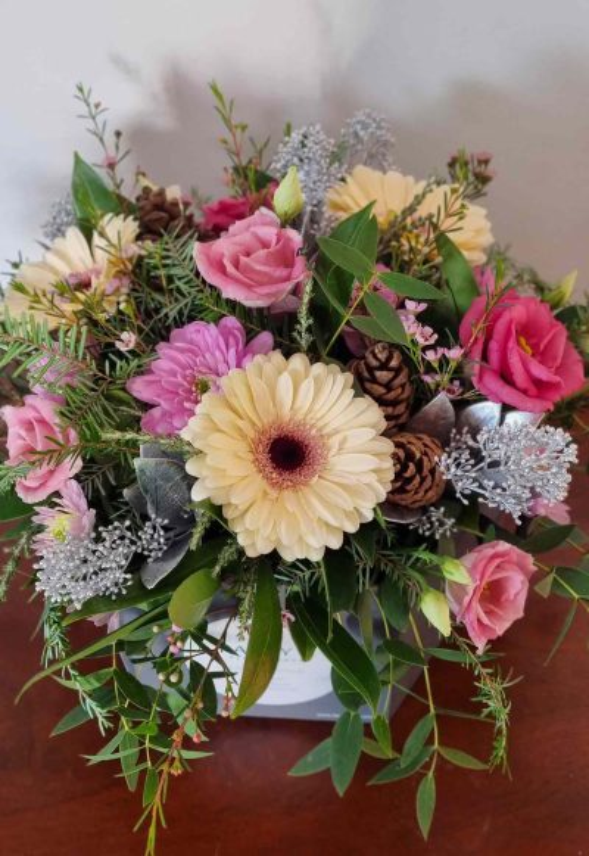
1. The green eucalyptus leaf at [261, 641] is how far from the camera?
53.9 cm
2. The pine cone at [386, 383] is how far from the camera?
57.1 cm
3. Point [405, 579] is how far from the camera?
56.8 cm
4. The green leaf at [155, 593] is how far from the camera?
55.8 cm
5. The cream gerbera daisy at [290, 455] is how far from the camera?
53.7 cm
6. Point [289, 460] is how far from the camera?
53.5 cm
